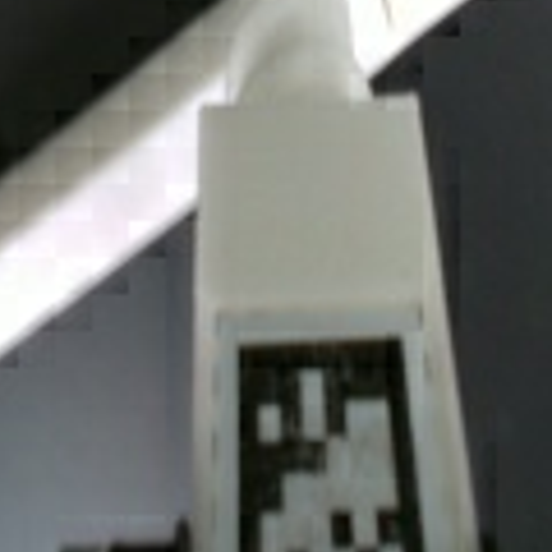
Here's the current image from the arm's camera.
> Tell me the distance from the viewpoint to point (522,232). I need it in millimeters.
Estimated at 279 millimeters.
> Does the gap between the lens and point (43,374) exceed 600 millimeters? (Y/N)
N
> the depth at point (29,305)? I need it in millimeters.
Somewhere near 239 millimeters.
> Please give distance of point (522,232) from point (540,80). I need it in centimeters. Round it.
Just about 4 centimeters.
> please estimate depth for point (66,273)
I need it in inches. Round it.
Close to 9 inches.
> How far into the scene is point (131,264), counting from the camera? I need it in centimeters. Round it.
It's roughly 27 centimeters from the lens.
